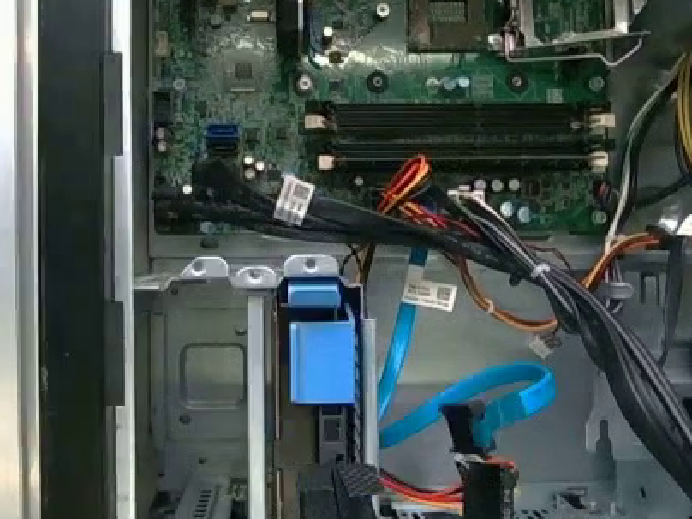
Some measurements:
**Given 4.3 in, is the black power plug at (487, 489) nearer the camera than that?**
No

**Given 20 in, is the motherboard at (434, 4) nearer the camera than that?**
Yes

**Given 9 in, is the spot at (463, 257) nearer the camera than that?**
No

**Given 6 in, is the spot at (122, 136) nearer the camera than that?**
No

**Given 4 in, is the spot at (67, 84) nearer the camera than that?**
No

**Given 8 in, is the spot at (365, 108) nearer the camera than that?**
No

